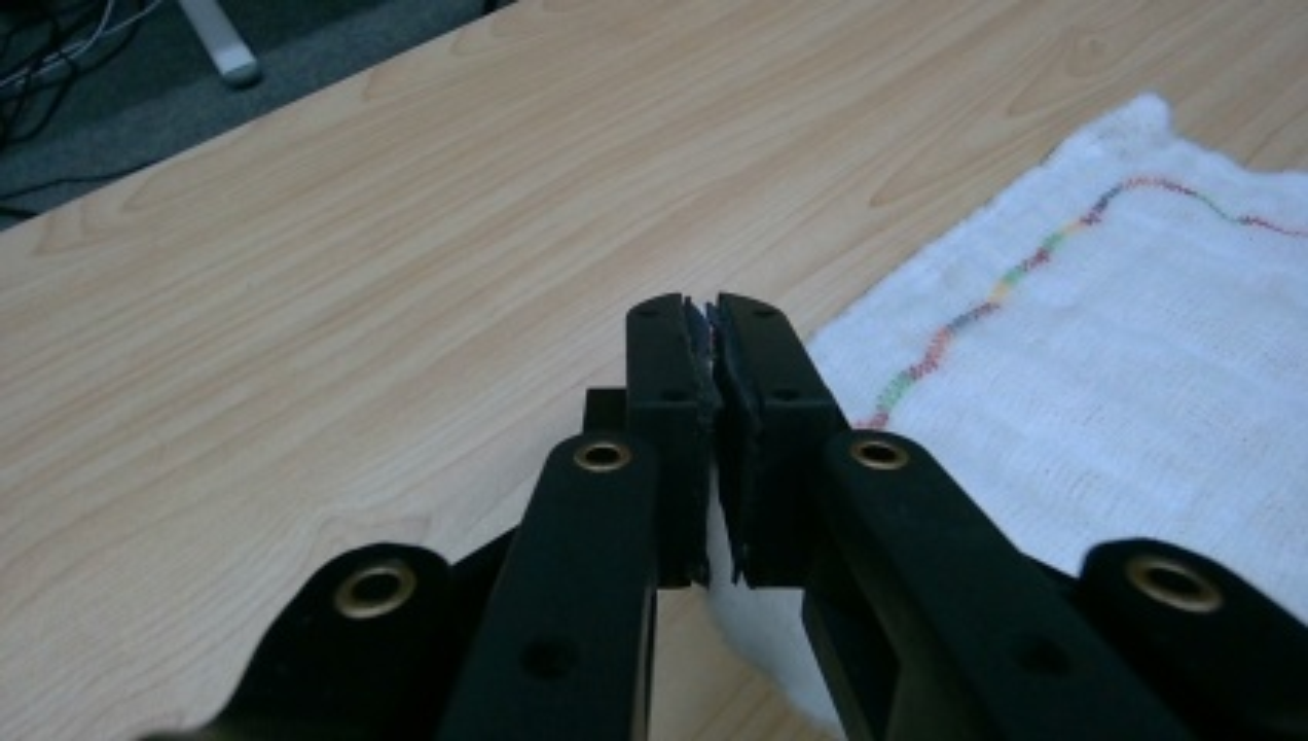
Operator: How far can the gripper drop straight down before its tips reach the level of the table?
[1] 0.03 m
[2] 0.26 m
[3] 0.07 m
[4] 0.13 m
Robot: [3]
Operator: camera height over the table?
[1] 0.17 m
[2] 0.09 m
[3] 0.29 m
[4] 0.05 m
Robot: [1]
